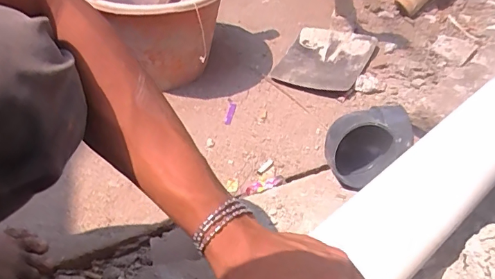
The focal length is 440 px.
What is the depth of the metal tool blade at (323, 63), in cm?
92.3
